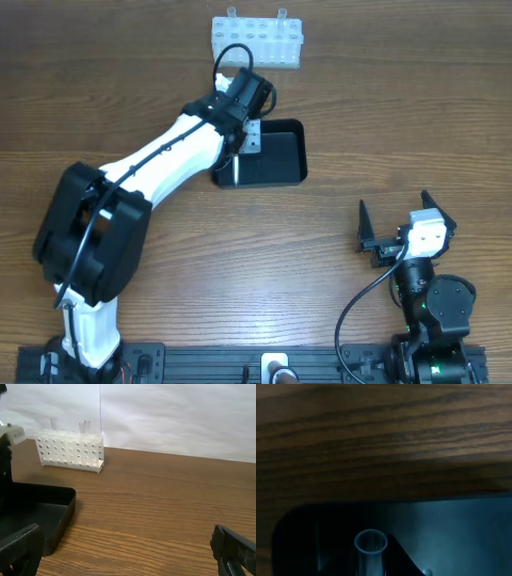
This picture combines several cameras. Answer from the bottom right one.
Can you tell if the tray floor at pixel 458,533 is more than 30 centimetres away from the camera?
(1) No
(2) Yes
(1) No
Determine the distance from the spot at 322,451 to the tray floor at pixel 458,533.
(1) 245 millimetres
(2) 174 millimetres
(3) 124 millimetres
(3) 124 millimetres
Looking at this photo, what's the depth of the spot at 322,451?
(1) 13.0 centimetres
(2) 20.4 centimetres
(1) 13.0 centimetres
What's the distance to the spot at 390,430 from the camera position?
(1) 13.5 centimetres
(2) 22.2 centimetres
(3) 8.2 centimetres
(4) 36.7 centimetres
(1) 13.5 centimetres
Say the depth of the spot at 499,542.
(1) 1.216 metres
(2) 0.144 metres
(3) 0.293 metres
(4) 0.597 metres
(2) 0.144 metres
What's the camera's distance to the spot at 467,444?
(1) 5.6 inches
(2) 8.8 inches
(1) 5.6 inches
